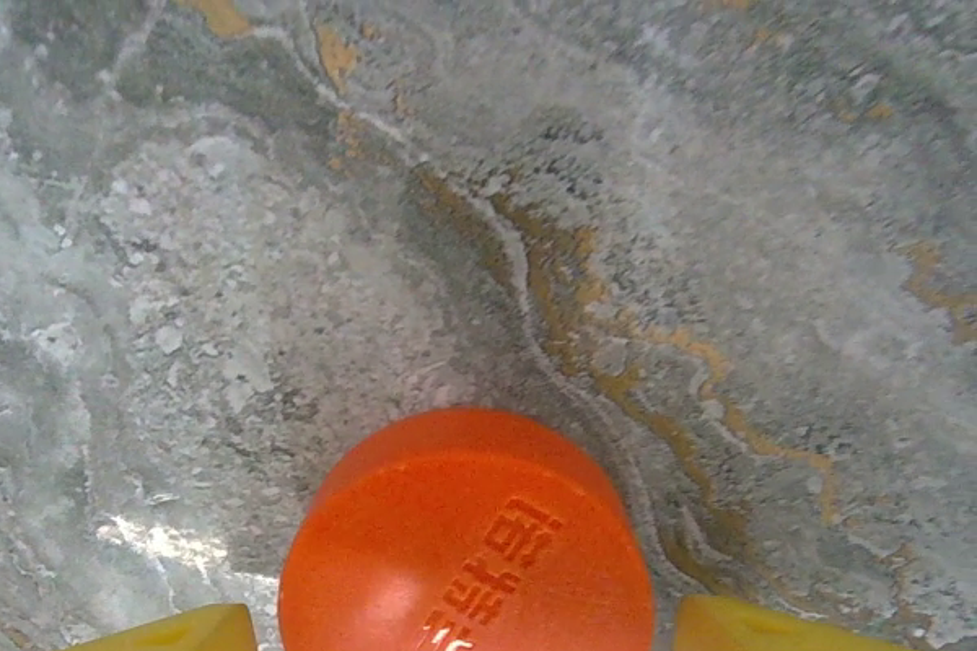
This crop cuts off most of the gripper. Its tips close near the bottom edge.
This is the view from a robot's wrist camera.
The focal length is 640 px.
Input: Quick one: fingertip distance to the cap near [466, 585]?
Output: 1.5 centimetres
